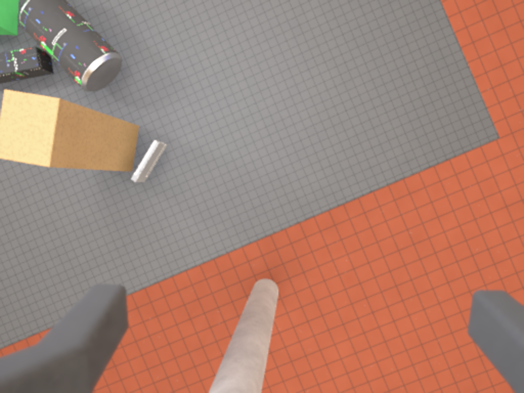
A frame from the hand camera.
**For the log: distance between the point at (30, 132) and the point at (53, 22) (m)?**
0.215

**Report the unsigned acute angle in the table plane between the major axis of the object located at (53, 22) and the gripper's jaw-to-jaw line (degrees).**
44

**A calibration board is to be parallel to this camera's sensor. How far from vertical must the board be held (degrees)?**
85

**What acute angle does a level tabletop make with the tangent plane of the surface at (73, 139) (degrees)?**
90

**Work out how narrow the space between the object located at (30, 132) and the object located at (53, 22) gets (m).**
0.033

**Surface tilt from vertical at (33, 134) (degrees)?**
90

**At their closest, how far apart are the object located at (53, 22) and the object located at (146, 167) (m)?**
0.107

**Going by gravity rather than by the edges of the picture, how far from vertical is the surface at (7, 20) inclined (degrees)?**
0

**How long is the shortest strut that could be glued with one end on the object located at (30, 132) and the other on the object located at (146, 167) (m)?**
0.015

